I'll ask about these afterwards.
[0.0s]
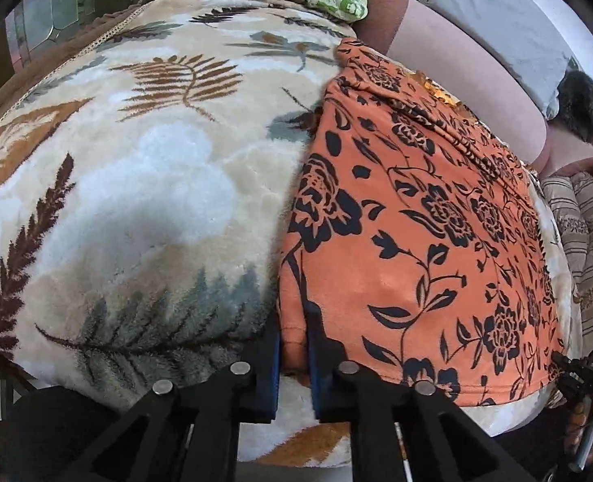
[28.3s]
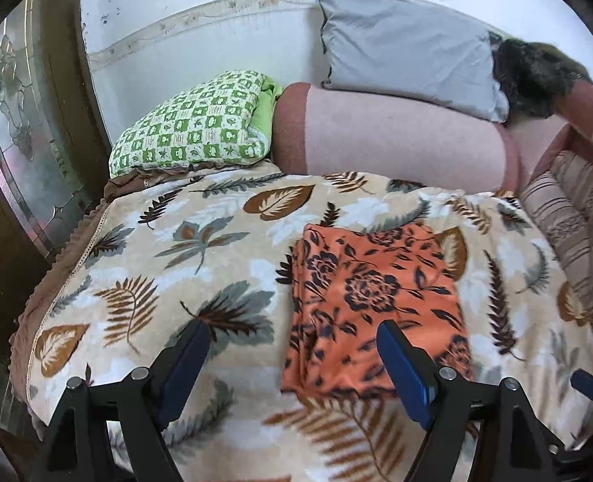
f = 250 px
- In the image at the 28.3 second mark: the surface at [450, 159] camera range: 58.0 cm.
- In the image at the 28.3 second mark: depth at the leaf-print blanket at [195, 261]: 41.3 cm.
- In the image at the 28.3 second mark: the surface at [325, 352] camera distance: 24.0 cm.
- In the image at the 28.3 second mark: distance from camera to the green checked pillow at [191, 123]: 55.5 cm.
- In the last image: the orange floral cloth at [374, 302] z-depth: 29.8 cm.
